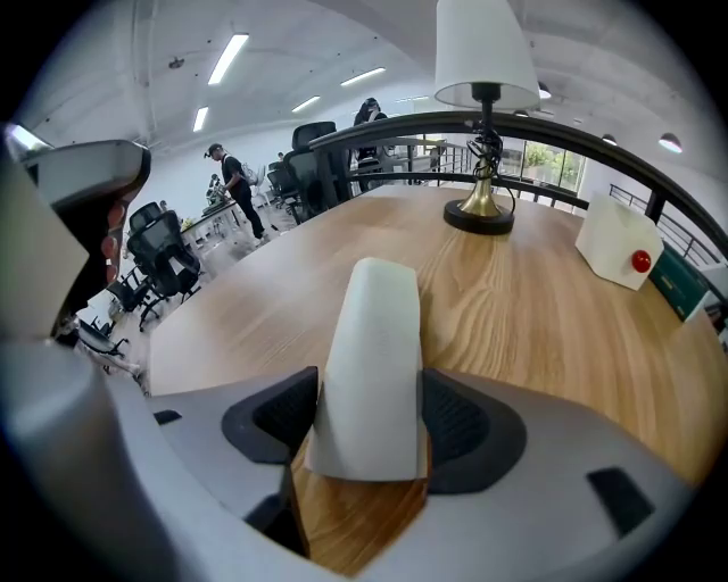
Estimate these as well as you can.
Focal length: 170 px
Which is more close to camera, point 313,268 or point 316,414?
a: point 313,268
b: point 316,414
b
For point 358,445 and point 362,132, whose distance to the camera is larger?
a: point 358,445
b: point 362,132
b
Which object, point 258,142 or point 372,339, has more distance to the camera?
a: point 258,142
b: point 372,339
a
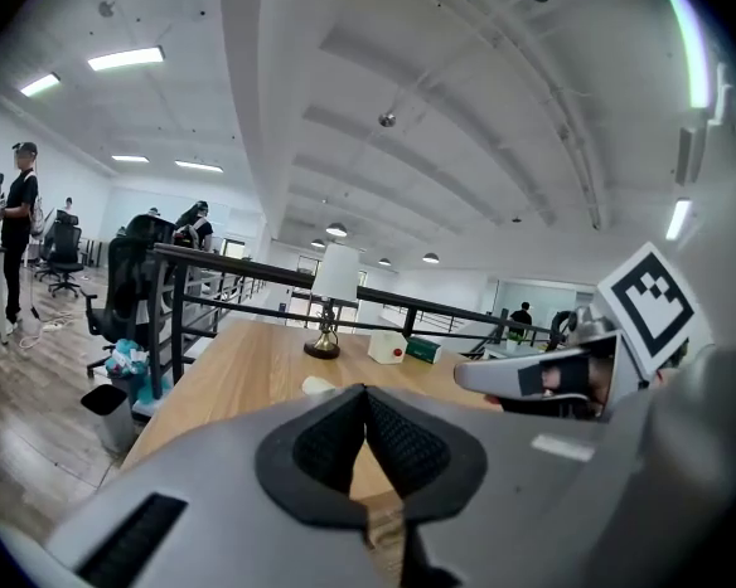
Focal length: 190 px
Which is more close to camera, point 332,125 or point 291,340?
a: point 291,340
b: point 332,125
a
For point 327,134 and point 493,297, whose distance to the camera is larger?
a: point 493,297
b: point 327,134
a
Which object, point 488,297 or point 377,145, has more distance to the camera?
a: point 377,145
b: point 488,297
b
